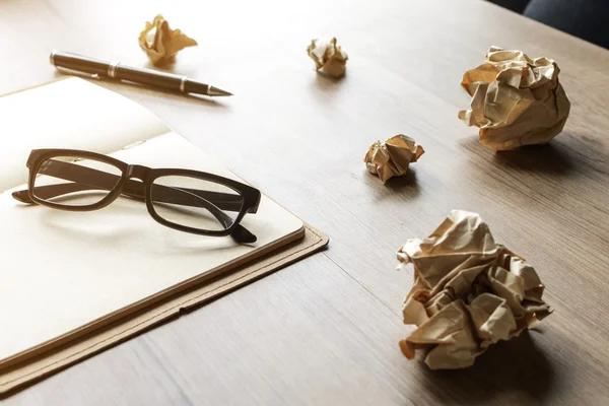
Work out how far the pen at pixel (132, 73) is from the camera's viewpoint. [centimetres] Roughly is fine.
80
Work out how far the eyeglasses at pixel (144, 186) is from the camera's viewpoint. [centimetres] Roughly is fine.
65
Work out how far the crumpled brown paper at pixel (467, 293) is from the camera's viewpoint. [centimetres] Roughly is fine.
57
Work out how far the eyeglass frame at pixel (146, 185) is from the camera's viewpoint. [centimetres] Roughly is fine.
65
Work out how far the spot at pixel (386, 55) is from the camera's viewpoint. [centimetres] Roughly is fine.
86
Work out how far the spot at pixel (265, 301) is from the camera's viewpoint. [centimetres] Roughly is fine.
61
